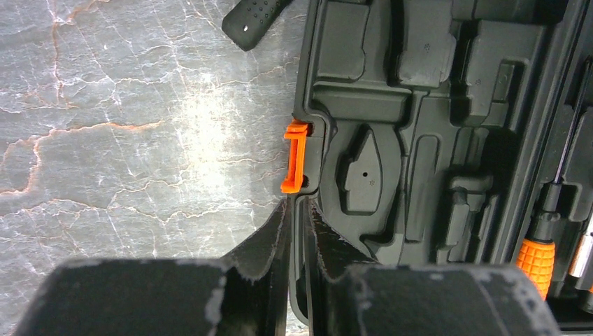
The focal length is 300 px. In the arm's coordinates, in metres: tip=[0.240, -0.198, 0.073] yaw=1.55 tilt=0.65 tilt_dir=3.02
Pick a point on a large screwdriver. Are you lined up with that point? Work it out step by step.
Large screwdriver: pixel (536, 257)
Spot straight below the gripper: (294, 192)
Error right in the image ~ 0.172 m
Error up in the image ~ -0.056 m
Image right, in the arm's axes = (cos(yaw), sin(yaw)) = (cos(1.55), sin(1.55)) = (0.021, 1.000)
Image up, in the arm's axes = (-sin(yaw), cos(yaw)) = (-1.000, 0.021)
Move = error right * image right + error up * image up = 0.172 * (0.021, 1.000) + (-0.056) * (-1.000, 0.021) = (0.060, 0.171) m
Target = tip + move = (0.240, -0.198) + (0.060, 0.171) = (0.300, -0.027) m
Length of the move = sqrt(0.060**2 + 0.171**2) = 0.181 m
Lined up (within 0.02 m)? 0.181 >= 0.02, so no
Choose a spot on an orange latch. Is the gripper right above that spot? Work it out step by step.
Orange latch: pixel (297, 129)
Spot straight below the gripper: (294, 192)
Error right in the image ~ 0.002 m
Error up in the image ~ 0.035 m
Image right, in the arm's axes = (cos(yaw), sin(yaw)) = (cos(1.55), sin(1.55)) = (0.021, 1.000)
Image up, in the arm's axes = (-sin(yaw), cos(yaw)) = (-1.000, 0.021)
Move = error right * image right + error up * image up = 0.002 * (0.021, 1.000) + 0.035 * (-1.000, 0.021) = (-0.035, 0.003) m
Target = tip + move = (0.240, -0.198) + (-0.035, 0.003) = (0.205, -0.195) m
Length of the move = sqrt((-0.035)**2 + 0.003**2) = 0.035 m
Lined up (within 0.02 m)? 0.035 >= 0.02, so no
